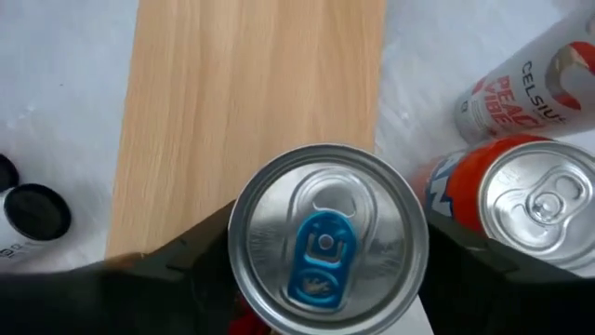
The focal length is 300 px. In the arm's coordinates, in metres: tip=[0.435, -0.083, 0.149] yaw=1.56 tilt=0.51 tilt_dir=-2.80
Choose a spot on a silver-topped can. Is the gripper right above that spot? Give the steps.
Silver-topped can: pixel (327, 239)
Spot straight below the gripper: (326, 219)
Gap right in the image ~ 0.002 m
Gap up in the image ~ -0.004 m
Image right, in the arm's axes = (cos(yaw), sin(yaw)) = (cos(1.56), sin(1.56)) = (0.011, 1.000)
Image up, in the arm's axes = (-sin(yaw), cos(yaw)) = (-1.000, 0.011)
Move = gap right * image right + gap up * image up = 0.002 * (0.011, 1.000) + (-0.004) * (-1.000, 0.011) = (0.004, 0.002) m
Target = tip + move = (0.435, -0.083) + (0.004, 0.002) = (0.439, -0.081) m
Distance to move = sqrt(0.004**2 + 0.002**2) = 0.004 m
Lined up (within 0.02 m)? 0.004 < 0.02, so yes
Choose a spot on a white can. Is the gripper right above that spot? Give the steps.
White can: pixel (521, 84)
Spot straight below the gripper: (326, 219)
Gap right in the image ~ 0.095 m
Gap up in the image ~ 0.067 m
Image right, in the arm's axes = (cos(yaw), sin(yaw)) = (cos(1.56), sin(1.56)) = (0.011, 1.000)
Image up, in the arm's axes = (-sin(yaw), cos(yaw)) = (-1.000, 0.011)
Move = gap right * image right + gap up * image up = 0.095 * (0.011, 1.000) + 0.067 * (-1.000, 0.011) = (-0.066, 0.096) m
Target = tip + move = (0.435, -0.083) + (-0.066, 0.096) = (0.369, 0.013) m
Distance to move = sqrt((-0.066)**2 + 0.096**2) = 0.116 m
Lined up (within 0.02 m)? 0.116 >= 0.02, so no
